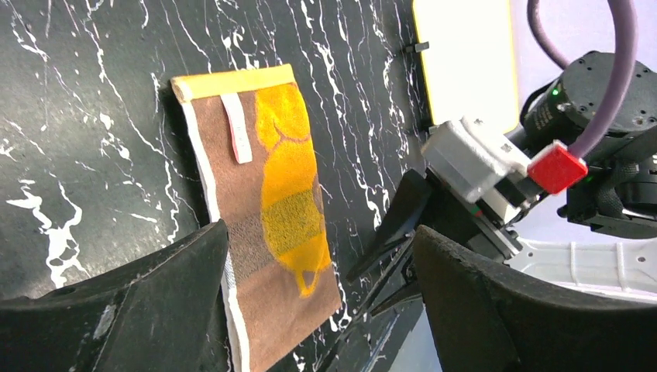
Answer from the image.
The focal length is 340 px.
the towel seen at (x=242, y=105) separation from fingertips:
0.164 m
